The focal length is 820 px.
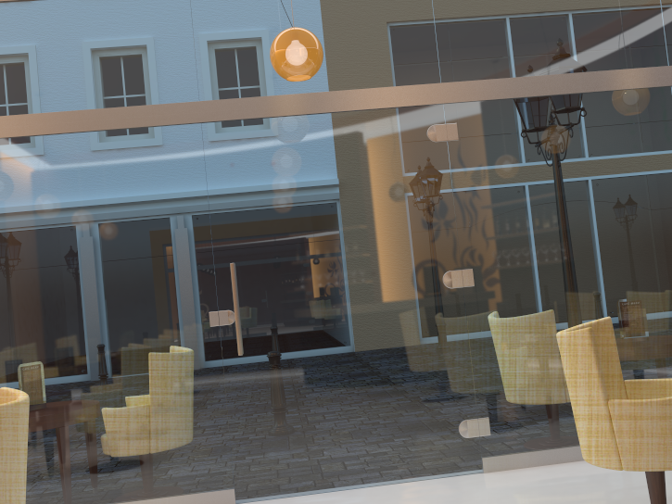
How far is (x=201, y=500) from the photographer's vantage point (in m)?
5.31

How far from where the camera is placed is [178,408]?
5.34m

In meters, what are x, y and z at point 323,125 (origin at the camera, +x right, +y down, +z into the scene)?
(-0.08, -0.85, 5.52)

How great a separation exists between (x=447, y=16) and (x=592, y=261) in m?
1.96

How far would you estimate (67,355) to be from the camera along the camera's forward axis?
5.31m

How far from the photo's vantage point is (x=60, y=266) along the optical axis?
17.5 feet

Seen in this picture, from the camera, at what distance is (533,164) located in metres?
5.61

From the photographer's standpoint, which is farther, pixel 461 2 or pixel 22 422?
pixel 461 2

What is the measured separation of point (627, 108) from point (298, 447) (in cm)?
323

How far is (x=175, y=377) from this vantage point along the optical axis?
17.6ft

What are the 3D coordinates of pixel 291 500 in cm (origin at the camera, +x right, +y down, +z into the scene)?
(-28, 159, 528)

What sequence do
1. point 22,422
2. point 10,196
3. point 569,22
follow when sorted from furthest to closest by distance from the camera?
point 569,22 → point 10,196 → point 22,422

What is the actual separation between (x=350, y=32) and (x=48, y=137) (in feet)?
6.93

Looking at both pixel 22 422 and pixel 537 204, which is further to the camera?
pixel 537 204

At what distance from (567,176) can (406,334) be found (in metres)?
1.56

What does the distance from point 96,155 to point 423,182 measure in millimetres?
2161

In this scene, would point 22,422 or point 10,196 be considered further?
point 10,196

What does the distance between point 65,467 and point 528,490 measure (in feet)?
9.49

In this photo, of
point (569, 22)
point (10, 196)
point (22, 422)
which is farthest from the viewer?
point (569, 22)

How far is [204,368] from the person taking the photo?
211 inches

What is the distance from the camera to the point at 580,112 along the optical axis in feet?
18.6

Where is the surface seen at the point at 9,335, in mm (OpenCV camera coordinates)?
(-2075, 533, 5290)

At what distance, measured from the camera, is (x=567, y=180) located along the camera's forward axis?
5623 millimetres
